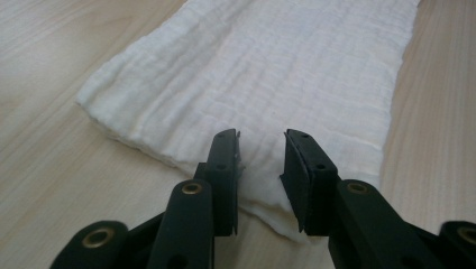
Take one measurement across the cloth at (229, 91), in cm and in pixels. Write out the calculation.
Actual size ≈ 15.0 cm
Endpoints: (105, 64), (389, 127)
Size in pixels = sqrt((389 - 105)^2 + (127 - 64)^2) = 291 px
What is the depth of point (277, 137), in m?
0.106
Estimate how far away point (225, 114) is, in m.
0.109
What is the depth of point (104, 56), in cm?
13.9
